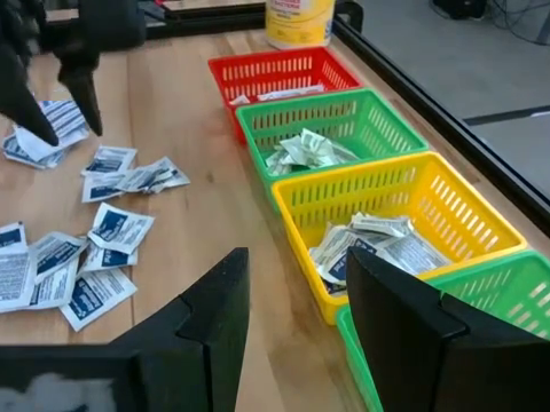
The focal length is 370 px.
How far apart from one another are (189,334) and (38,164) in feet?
1.319

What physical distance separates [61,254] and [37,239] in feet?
0.128

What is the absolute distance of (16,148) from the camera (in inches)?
15.55

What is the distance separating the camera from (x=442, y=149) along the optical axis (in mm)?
425

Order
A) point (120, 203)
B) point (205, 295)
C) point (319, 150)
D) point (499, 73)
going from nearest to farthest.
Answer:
point (205, 295), point (120, 203), point (319, 150), point (499, 73)

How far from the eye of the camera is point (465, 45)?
2.799m

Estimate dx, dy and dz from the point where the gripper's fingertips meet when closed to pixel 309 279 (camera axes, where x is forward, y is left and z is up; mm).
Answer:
(141, -14, -31)

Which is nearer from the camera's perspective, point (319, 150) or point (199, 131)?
point (319, 150)

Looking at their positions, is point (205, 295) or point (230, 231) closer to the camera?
point (205, 295)

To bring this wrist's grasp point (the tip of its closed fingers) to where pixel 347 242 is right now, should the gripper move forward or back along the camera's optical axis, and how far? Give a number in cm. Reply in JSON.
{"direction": "forward", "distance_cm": 18.0}

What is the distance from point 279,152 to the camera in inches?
15.27

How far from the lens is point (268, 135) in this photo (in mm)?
395

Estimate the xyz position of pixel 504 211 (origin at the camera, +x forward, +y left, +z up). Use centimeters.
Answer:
(35.8, -22.1, -0.5)

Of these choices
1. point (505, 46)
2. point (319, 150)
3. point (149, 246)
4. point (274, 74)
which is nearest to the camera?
point (149, 246)

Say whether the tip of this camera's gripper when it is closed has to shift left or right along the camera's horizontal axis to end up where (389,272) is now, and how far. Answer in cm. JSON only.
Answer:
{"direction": "right", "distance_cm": 1.8}

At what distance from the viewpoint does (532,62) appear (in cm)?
261.4

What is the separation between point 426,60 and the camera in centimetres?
261.2

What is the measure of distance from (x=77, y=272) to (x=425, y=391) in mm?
285

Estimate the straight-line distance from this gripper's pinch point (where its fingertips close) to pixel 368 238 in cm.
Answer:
19.0

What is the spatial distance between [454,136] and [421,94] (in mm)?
81

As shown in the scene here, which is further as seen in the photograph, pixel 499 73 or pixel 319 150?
pixel 499 73

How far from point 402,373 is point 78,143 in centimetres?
43.1

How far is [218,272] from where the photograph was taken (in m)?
0.088

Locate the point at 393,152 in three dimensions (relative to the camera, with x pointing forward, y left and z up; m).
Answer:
(0.371, -0.118, 0.053)

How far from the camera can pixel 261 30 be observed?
0.658m

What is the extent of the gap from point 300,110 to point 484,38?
323.4 cm

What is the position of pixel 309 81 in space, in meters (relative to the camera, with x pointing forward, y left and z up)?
(0.494, -0.046, 0.165)
